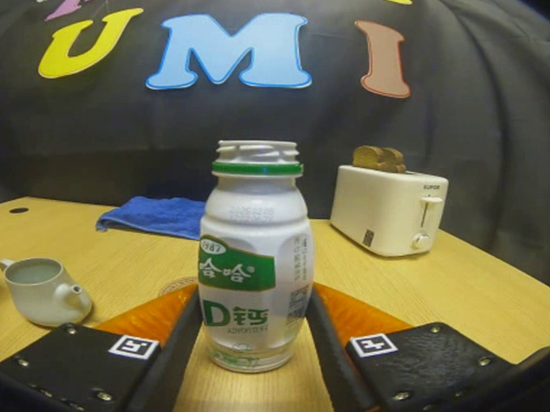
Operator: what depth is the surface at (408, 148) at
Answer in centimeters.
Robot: 56.1 centimeters
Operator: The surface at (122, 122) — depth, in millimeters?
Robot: 517 millimeters
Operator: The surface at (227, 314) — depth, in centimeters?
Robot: 11.6 centimeters
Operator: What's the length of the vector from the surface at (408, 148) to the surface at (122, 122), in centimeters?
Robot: 66.7 centimeters
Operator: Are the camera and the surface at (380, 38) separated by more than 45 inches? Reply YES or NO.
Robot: NO
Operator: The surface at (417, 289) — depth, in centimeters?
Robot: 26.7 centimeters
